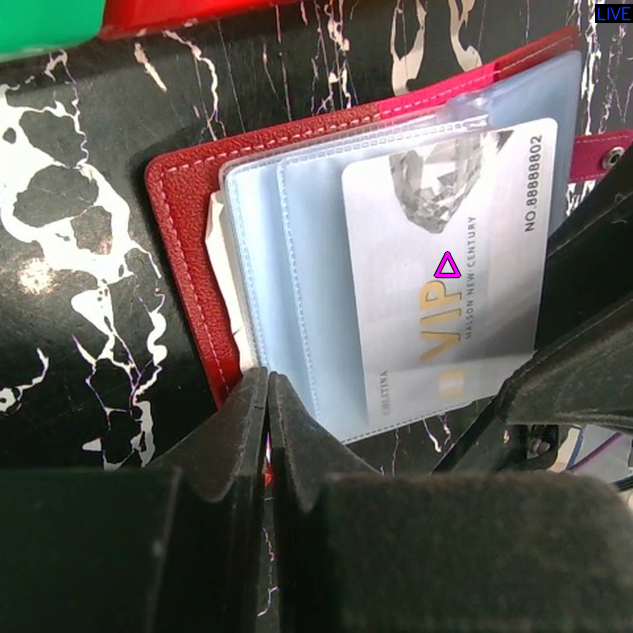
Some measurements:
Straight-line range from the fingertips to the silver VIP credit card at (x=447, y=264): 60 millimeters.
